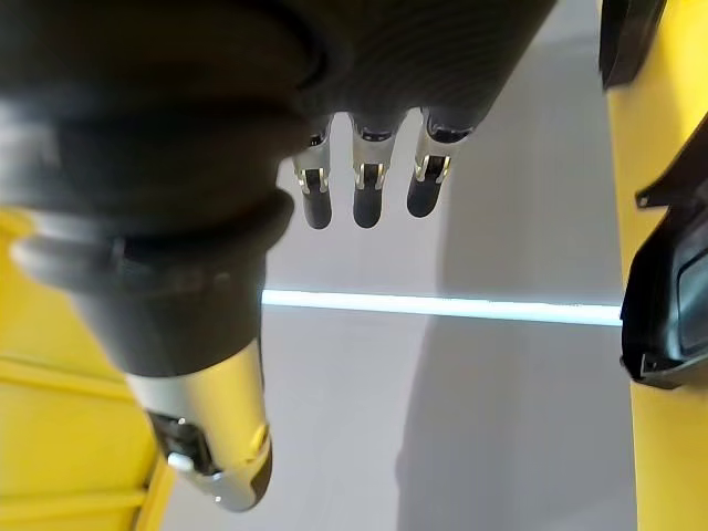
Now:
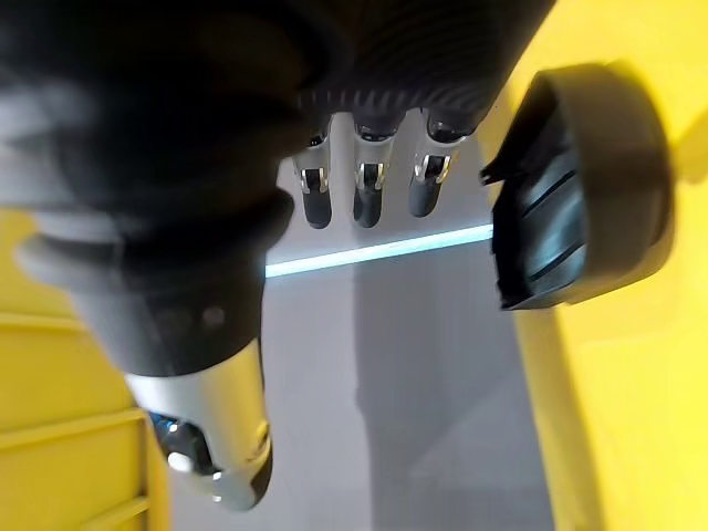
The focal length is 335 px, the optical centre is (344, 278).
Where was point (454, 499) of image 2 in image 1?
out of view
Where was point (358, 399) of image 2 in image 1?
[396, 470]
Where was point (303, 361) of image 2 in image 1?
[345, 405]
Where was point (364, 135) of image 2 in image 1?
on the gripper
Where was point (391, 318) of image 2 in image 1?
[454, 384]
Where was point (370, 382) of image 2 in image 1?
[414, 452]
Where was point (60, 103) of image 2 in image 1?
on the gripper
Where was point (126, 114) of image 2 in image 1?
on the gripper
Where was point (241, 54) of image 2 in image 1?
on the gripper
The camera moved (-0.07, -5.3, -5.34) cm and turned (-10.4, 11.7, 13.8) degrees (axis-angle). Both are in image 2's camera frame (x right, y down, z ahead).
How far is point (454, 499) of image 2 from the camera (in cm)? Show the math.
Same point in image 1: out of view, so can't triangulate
Depth ≈ 72.3 cm
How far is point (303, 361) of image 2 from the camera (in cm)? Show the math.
Same point in image 1: (345, 405)
Lens distortion: small
Corrected for the turn = (345, 405) rotated by (10.4, -11.7, -13.8) degrees = (300, 345)
Disparity in y = 345 − 361 = -16 px
Pixels from centre = 345 − 278 = 67 px
Depth = (focal length × move down − pixels from centre × move ahead) ÷ disparity = (335 × (-5.3) − 67 × (-5.34)) ÷ (-16) = (-1775.5 − (-357.78)) ÷ (-16) = -1417.72 ÷ (-16) = 88.6 cm
